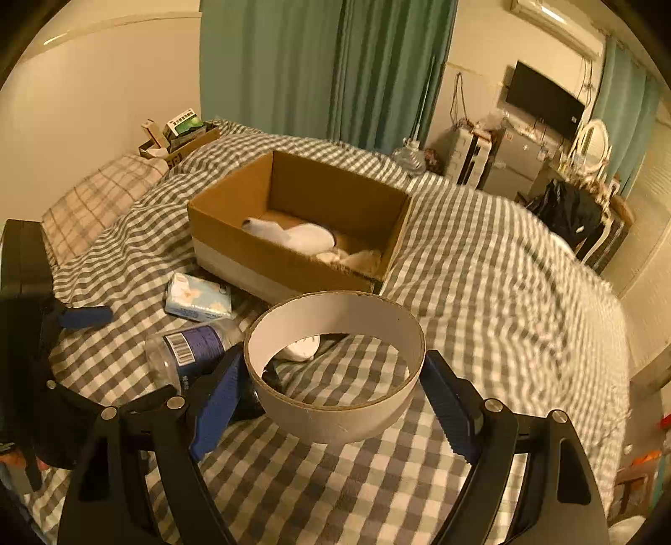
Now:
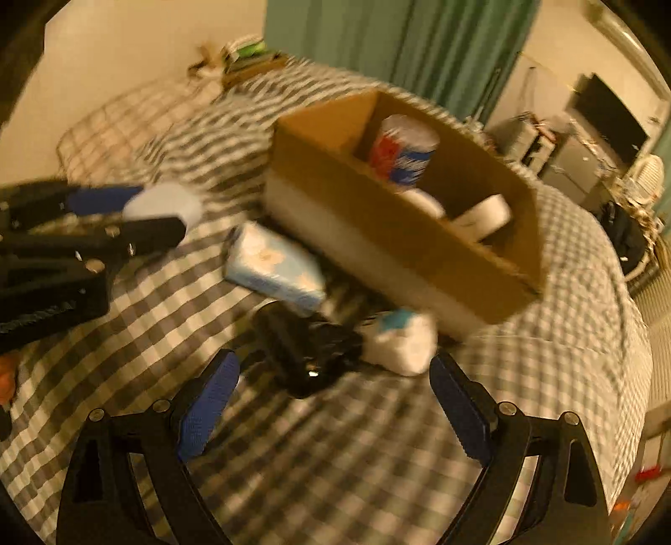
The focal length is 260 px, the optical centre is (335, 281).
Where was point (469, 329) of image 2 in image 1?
hidden
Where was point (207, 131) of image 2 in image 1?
[155, 209]
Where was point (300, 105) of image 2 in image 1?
[220, 176]
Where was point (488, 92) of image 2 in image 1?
[422, 110]
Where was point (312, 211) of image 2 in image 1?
[220, 258]
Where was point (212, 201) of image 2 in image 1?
[162, 262]
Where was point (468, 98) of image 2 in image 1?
[405, 118]
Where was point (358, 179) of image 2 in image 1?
[233, 232]
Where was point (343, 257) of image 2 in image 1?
[246, 285]
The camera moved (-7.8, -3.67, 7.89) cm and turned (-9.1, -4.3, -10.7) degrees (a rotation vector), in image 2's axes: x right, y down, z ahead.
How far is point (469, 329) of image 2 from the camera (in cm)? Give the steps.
In image 1: hidden, so can't triangulate
Depth by eye ≈ 17.9 cm
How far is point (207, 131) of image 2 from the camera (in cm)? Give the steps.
In image 1: (155, 209)
Lens distortion: too large to triangulate
Depth by eye ≈ 22.1 cm
